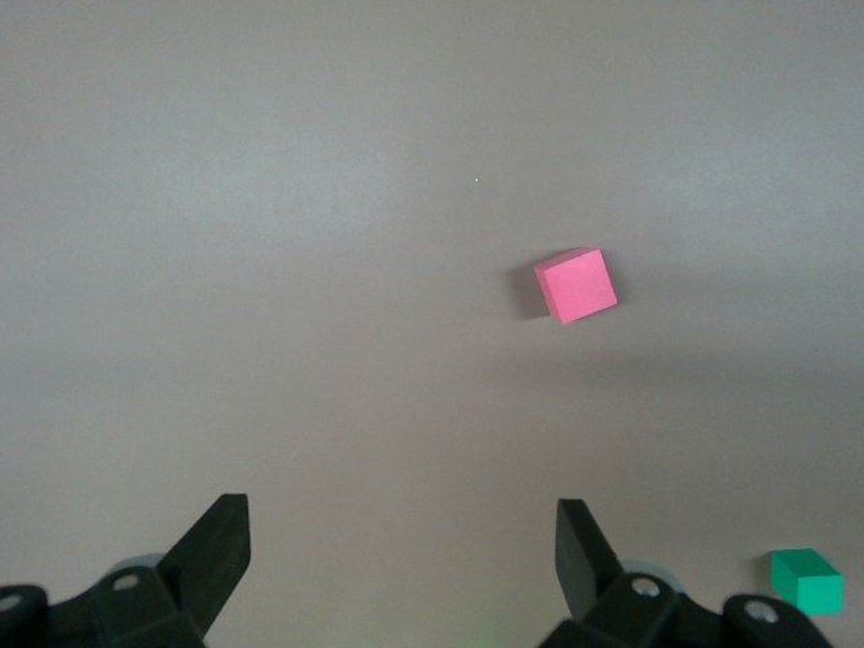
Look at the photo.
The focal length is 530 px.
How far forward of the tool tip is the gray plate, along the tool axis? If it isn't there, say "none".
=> none
